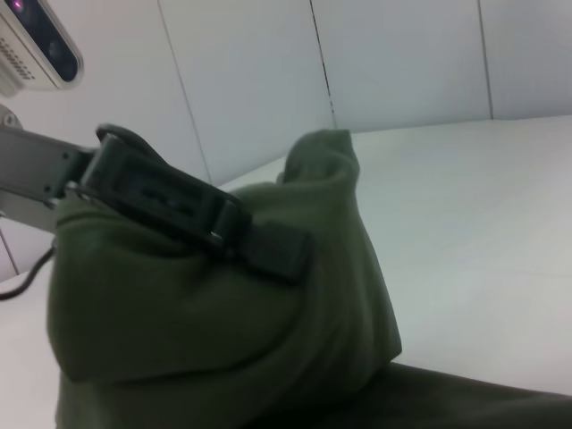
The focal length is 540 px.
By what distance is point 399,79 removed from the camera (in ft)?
3.602

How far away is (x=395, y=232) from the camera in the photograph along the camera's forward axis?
1.934 ft

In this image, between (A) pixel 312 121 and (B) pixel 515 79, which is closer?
(B) pixel 515 79

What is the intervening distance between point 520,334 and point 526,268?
0.101 metres

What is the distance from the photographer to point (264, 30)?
111.2 cm

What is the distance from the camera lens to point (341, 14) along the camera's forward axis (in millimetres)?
1138

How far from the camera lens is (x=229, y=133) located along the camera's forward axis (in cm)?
106.7

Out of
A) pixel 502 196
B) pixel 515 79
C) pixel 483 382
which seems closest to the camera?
pixel 483 382

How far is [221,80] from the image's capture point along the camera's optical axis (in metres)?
1.045

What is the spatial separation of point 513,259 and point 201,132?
2.257 feet

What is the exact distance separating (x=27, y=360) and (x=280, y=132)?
75.8cm

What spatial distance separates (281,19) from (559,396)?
3.287ft

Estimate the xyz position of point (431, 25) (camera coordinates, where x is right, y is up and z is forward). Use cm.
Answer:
(26.0, 35.3, 101.1)

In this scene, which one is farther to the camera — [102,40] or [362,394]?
[102,40]

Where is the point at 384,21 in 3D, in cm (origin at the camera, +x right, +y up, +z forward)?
(18.5, 38.4, 107.4)

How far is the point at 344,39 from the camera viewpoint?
1.156 meters

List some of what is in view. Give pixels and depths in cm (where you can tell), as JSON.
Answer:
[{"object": "table", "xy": [483, 269], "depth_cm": 46.2}, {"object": "lifted shirt", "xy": [206, 340]}]

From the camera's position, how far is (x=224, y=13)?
1.043m
